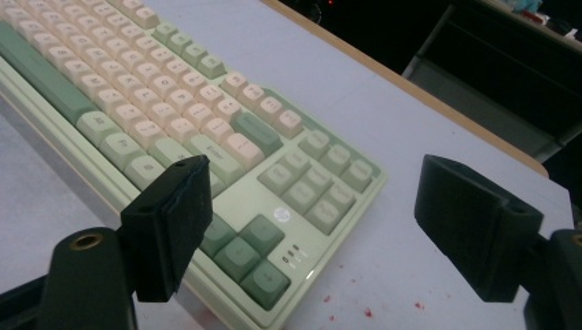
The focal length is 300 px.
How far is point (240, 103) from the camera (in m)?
0.236
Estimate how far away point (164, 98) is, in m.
0.216
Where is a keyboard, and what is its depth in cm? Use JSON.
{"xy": [133, 99], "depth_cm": 20.4}
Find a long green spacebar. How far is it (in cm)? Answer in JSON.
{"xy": [51, 84], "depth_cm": 18.9}
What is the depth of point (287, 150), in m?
0.218
